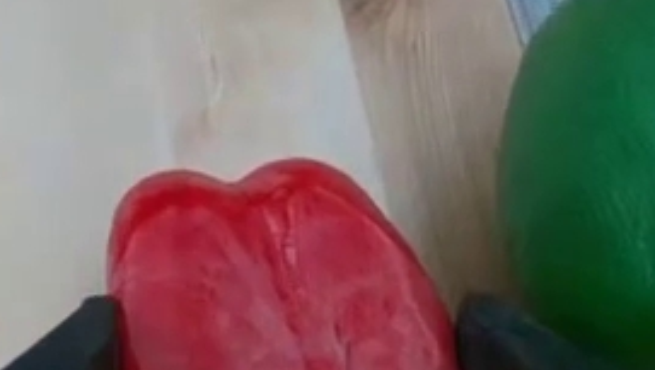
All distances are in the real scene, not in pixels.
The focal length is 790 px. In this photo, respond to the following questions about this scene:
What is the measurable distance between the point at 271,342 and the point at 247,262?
1.1cm

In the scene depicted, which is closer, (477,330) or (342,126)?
(477,330)

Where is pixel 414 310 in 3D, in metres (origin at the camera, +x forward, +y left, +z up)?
(0.100, -0.010, -0.016)

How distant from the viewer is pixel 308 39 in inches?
6.55

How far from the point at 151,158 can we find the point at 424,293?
0.235 ft

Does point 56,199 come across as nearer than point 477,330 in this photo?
No

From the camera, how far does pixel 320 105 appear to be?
0.532 ft

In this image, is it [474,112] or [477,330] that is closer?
[477,330]

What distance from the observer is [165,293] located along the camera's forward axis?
0.317 ft

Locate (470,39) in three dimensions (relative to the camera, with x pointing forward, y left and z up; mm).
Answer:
(171, -29, 30)

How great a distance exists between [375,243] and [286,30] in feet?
0.248

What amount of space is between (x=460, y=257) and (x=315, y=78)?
4.6cm

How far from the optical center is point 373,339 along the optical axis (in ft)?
0.316

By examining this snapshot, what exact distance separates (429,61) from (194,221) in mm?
82

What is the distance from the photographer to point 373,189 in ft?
0.519

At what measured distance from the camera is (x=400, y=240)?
107 mm

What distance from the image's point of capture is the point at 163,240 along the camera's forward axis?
3.98 inches

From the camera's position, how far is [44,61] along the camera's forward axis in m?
0.157

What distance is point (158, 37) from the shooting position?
162 millimetres

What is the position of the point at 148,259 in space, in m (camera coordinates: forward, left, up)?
(0.100, 0.023, -0.010)
